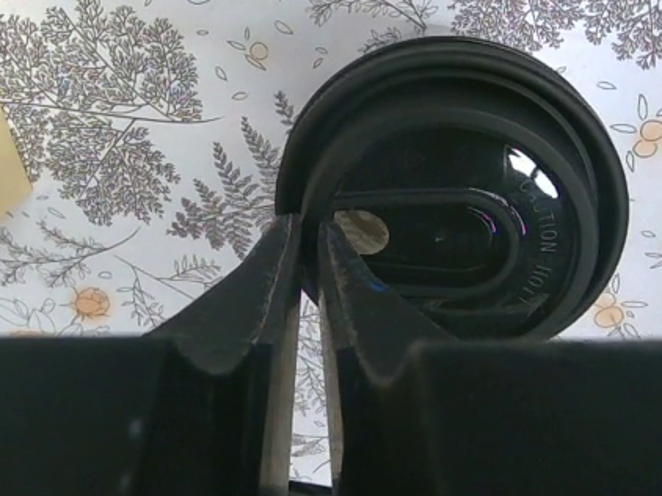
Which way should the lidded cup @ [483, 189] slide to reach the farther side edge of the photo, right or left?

left

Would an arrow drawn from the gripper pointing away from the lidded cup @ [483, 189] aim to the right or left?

left

